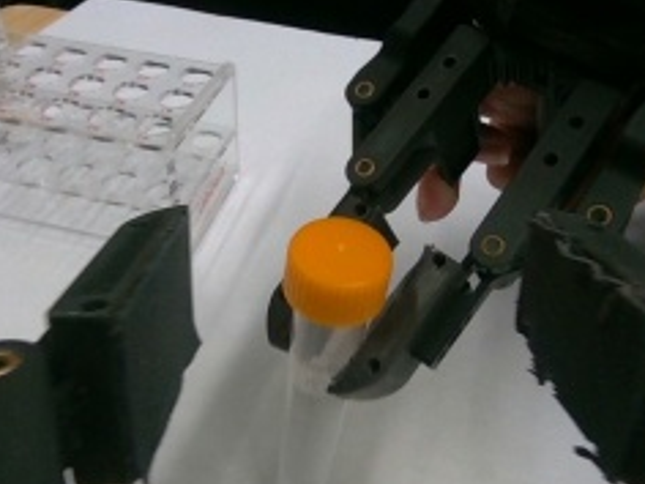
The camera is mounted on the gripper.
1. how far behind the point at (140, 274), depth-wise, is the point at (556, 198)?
~5.4cm.
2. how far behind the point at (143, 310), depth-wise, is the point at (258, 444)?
~15.5cm.
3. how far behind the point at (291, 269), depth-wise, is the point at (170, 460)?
~10.8cm.
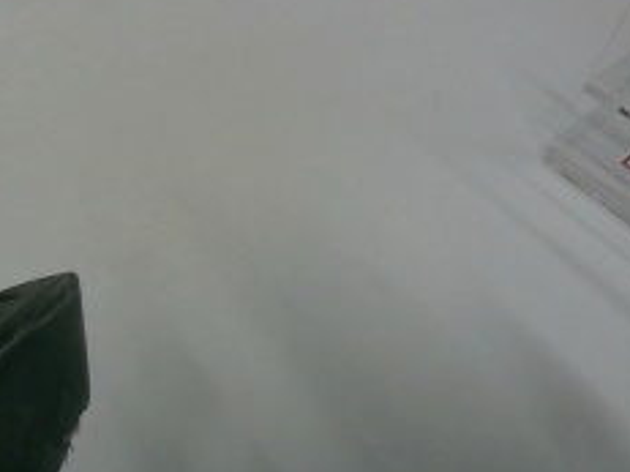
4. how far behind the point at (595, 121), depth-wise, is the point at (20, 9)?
~4.2cm.
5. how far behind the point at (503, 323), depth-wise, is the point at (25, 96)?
~3.5cm.
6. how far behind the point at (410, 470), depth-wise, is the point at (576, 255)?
~4.4cm.
